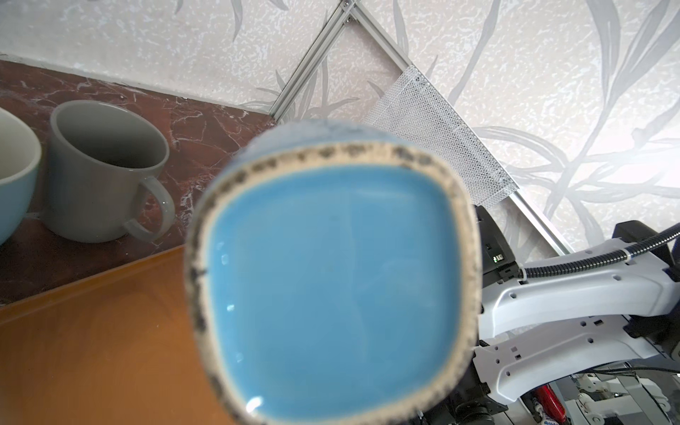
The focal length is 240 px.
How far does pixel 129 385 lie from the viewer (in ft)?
0.694

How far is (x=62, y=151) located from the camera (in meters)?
0.187

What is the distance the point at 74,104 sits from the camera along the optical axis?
0.678 ft

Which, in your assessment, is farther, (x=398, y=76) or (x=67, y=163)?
(x=398, y=76)

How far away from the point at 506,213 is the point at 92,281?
77.4 centimetres

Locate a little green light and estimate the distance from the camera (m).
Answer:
[498, 258], 0.221 m

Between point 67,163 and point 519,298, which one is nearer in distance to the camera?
point 67,163

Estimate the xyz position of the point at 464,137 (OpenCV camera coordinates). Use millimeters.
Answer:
(310, -172, 589)

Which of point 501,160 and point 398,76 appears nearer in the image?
point 501,160

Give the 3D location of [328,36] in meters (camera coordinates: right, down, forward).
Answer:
(-0.028, -0.464, 0.675)

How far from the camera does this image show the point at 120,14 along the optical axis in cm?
37.2

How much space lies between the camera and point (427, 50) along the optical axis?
1.998ft

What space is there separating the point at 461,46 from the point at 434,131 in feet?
0.640

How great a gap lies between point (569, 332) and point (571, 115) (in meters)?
0.461

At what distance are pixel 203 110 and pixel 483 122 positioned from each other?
66.2cm

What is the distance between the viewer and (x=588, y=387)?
3.400 ft

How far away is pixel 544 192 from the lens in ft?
1.897

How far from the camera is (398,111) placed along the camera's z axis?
63.7 cm
